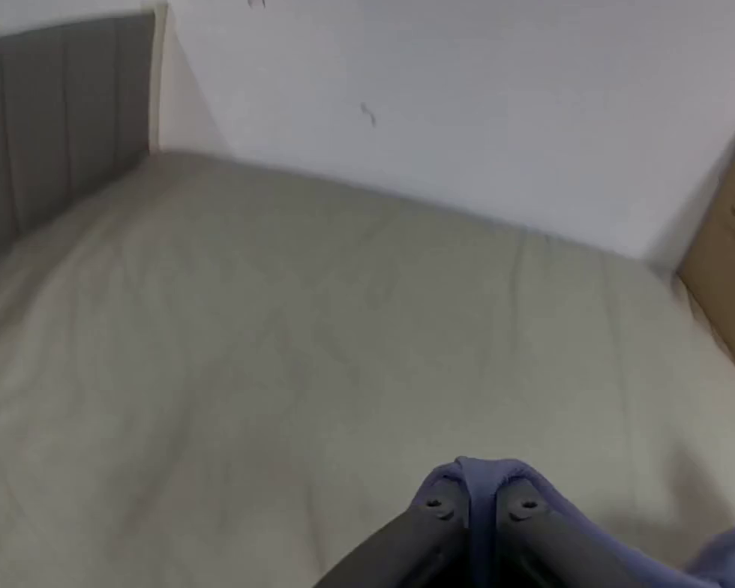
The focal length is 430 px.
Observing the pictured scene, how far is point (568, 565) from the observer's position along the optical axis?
6.2 centimetres

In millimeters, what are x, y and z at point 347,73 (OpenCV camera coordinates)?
(-69, -507, 914)

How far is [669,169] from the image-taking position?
84.5 cm

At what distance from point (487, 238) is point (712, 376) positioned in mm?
570

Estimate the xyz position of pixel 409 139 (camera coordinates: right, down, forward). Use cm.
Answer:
(8.7, -36.8, 97.0)

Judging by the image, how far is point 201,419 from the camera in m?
0.447

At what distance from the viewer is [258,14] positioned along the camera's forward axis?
87.3cm

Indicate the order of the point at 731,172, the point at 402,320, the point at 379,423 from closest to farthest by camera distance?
the point at 379,423 → the point at 402,320 → the point at 731,172

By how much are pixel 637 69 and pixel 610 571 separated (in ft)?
3.453

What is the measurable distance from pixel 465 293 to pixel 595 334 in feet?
0.807

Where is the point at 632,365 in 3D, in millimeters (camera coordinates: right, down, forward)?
(438, 124, 608)

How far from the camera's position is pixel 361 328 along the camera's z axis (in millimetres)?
608

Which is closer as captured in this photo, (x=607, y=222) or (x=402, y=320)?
(x=402, y=320)

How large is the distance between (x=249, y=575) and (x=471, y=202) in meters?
0.925

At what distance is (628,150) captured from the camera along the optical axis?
85.2 cm

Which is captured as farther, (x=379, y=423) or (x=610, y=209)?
(x=610, y=209)

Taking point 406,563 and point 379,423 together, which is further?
point 379,423

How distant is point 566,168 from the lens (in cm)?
91.8

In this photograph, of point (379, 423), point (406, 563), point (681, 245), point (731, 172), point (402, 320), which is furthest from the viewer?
point (681, 245)

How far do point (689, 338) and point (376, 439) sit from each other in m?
0.705

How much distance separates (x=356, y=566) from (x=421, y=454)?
0.400m

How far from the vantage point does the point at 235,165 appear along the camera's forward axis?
1.057 meters

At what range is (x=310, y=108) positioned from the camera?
97.8 centimetres
